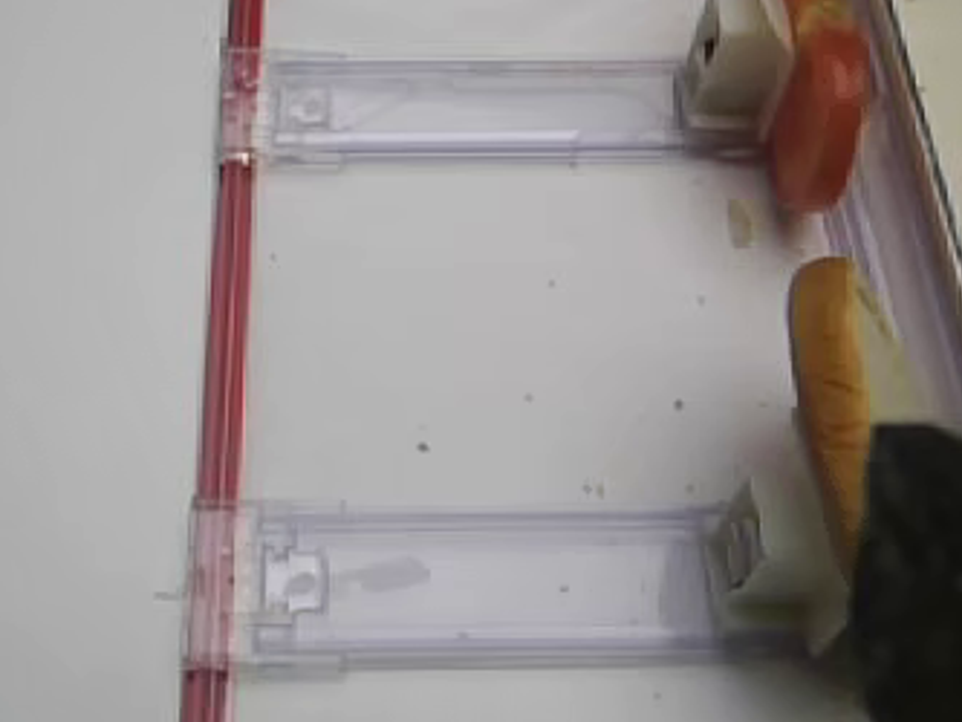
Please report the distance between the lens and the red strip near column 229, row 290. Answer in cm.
About 38 cm.
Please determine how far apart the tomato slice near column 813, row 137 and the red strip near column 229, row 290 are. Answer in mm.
About 154 mm.
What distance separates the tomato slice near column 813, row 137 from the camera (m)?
About 0.35 m.
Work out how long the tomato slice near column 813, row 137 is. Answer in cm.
About 5 cm.
